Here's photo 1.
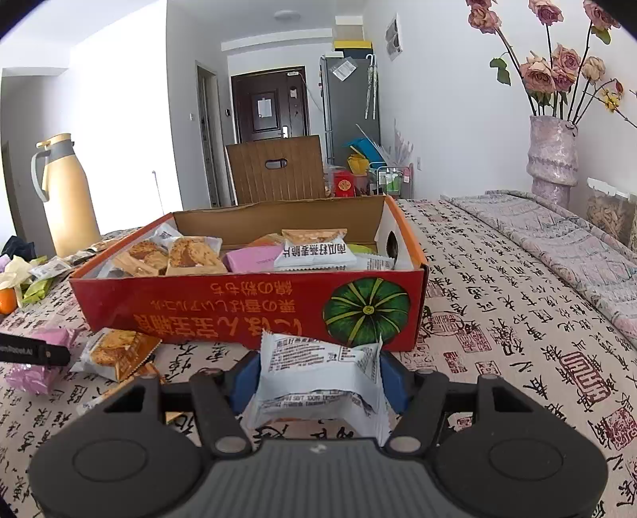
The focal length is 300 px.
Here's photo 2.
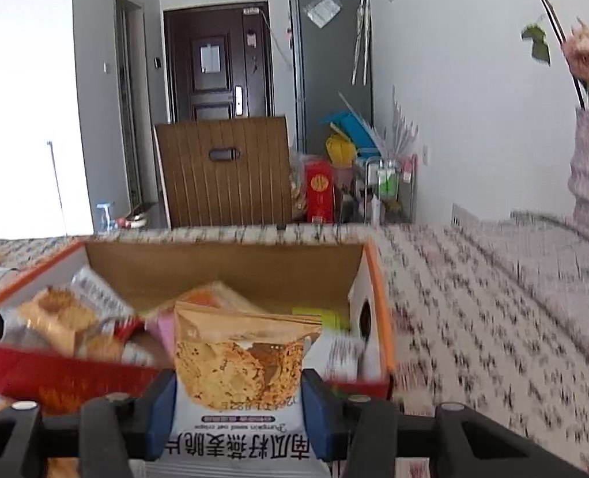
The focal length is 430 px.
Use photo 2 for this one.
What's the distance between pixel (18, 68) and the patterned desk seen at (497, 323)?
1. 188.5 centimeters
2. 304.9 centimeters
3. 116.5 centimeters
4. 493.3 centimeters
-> 2
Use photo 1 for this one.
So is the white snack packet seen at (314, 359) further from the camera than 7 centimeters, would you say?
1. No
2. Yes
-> 2
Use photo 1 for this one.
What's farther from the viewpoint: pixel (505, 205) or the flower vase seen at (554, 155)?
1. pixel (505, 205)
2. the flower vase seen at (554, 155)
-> 1
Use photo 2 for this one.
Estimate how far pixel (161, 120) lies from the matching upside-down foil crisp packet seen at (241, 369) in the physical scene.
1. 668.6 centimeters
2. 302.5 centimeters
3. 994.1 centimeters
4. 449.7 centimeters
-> 4
